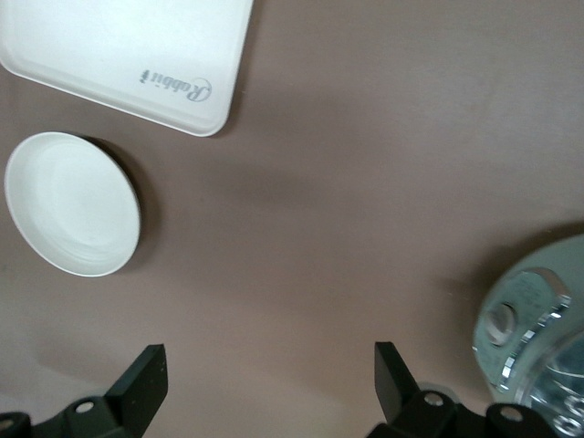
Best lateral move for the gripper to line up with the tray at pixel [128, 55]: left.
For the plate at pixel [73, 203] to be centred across the width of the image, it must move to the right.
For the tray at pixel [128, 55] versus the plate at pixel [73, 203] in the camera frame, the vertical direction is up.
